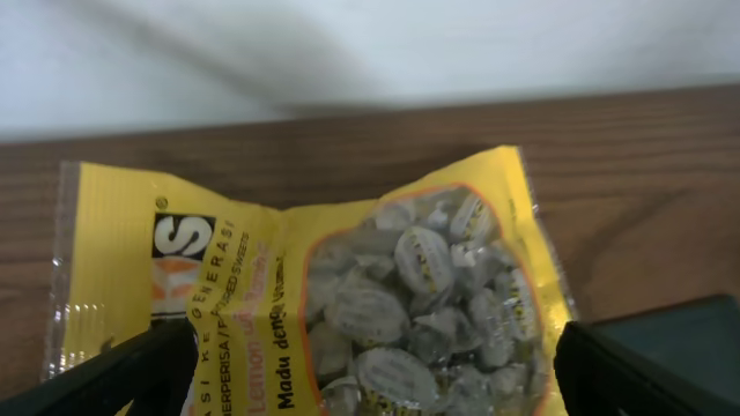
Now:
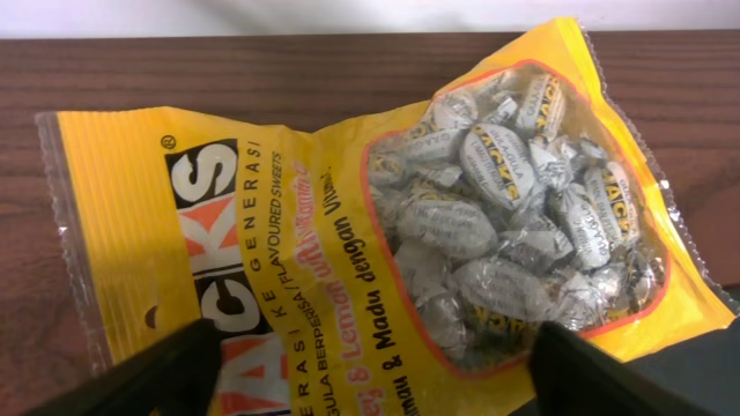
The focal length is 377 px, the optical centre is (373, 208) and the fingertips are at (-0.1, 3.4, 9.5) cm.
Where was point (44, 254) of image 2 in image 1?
[40, 331]
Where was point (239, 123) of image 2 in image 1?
[224, 199]
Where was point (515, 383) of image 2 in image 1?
out of view
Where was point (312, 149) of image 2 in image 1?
[277, 229]
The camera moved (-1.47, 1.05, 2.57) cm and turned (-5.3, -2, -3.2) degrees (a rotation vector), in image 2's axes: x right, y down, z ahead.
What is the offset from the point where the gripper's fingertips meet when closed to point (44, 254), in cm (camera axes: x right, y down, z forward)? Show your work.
Match in image 1: (40, 331)
Lens distortion: small
Corrected for the turn = (40, 331) rotated by (5.3, 2, 3.2) degrees = (65, 273)
Disparity in x = 65 - 44 = 21 px
Pixels from centre = 65 - 373 = -308 px
Depth = (focal length × move right - pixels from centre × move ahead) / disparity = (377 × (-1.47) - (-308) × 2.57) / 21 = (-554.19 - (-791.56)) / 21 = 237.37 / 21 = 11.3 cm
Right of the camera = (x - centre x) × depth / focal length = (44 - 373) × 11.3 / 377 = -9.9 cm
Down from the camera = (y - centre y) × depth / focal length = (254 - 208) × 11.3 / 377 = 1.4 cm
From the fingertips = (right, down, depth) - fingertips = (-9.9, 1.4, 11.3) - (-0.1, 3.4, 9.5) = (-9.8, -2.0, 1.8) cm
Between the fingers? no
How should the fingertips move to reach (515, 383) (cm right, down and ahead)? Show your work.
Match in image 1: out of view, so can't triangulate
Depth by eye ≈ 9.2 cm
Right of the camera = (x - centre x) × depth / focal length = (515 - 373) × 9.2 / 377 = 3.5 cm
Down from the camera = (y - centre y) × depth / focal length = (383 - 208) × 9.2 / 377 = 4.3 cm
From the fingertips = (right, down, depth) - fingertips = (3.5, 4.3, 9.2) - (-0.1, 3.4, 9.5) = (3.6, 0.9, -0.3) cm
Between the fingers? maybe
